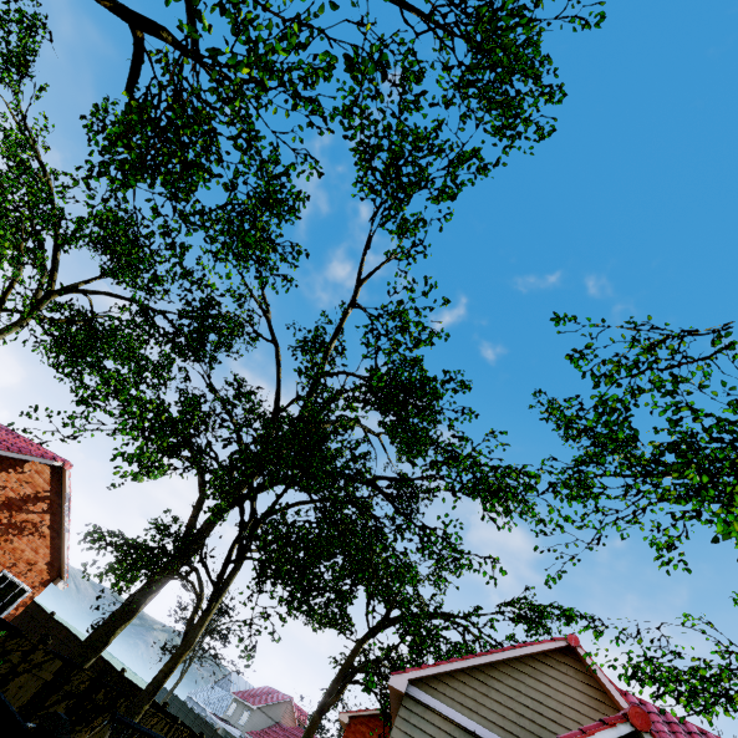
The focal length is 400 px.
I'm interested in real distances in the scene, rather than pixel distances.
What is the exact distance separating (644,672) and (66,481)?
70.7 ft

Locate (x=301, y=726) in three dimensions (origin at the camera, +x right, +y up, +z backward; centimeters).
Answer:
(-926, -4974, -5405)

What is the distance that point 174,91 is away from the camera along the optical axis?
6.41 m

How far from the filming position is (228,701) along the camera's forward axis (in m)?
63.6

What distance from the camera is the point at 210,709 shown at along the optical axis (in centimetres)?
6102

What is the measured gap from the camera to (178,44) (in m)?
5.88

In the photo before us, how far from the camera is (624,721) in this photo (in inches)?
256

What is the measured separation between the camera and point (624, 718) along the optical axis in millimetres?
6584

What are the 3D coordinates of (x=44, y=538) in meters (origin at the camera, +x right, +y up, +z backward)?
(-14.69, -7.70, -17.93)

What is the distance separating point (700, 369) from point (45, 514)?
23.9m

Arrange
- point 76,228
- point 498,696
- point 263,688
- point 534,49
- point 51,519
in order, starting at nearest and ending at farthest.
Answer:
point 534,49 → point 498,696 → point 51,519 → point 76,228 → point 263,688

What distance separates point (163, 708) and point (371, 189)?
89.2 ft

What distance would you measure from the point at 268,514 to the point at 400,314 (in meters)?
9.59

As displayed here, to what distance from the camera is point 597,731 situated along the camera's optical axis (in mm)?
6422

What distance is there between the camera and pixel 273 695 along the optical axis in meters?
55.4

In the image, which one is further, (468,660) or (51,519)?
(51,519)

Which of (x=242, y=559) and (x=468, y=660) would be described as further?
(x=242, y=559)

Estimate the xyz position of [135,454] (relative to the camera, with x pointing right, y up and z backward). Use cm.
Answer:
(-828, -307, -1410)

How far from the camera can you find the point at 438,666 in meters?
11.3

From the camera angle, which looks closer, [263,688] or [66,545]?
[66,545]

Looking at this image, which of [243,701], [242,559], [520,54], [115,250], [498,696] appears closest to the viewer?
[520,54]

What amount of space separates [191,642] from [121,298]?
115 ft

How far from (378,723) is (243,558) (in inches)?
684
